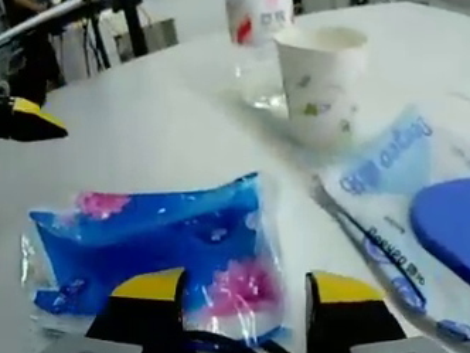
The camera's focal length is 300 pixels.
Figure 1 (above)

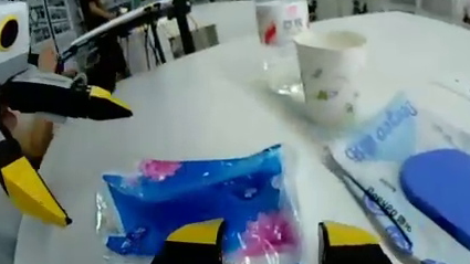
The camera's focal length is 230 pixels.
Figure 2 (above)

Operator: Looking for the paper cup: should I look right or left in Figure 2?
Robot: Right
